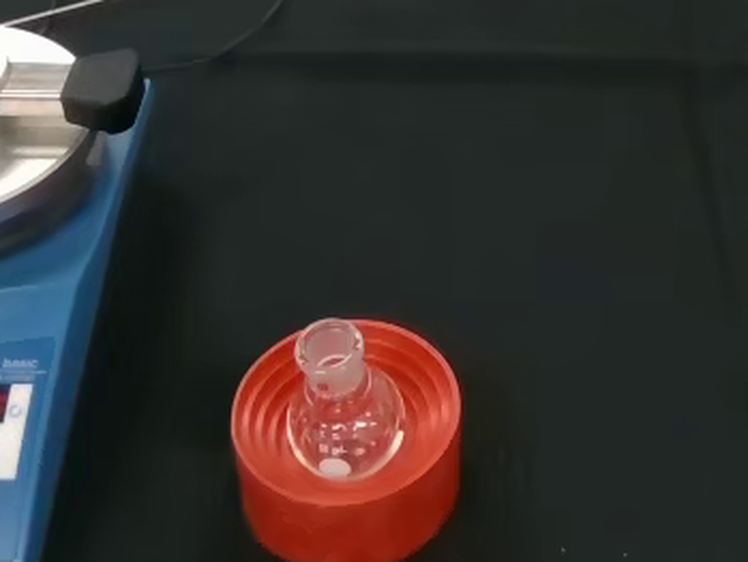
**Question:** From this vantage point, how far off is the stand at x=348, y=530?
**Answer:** approx. 52.2 centimeters

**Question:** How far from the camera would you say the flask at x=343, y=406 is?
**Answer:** approx. 52.9 centimeters

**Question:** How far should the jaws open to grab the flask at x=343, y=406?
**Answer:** approx. 4.5 centimeters

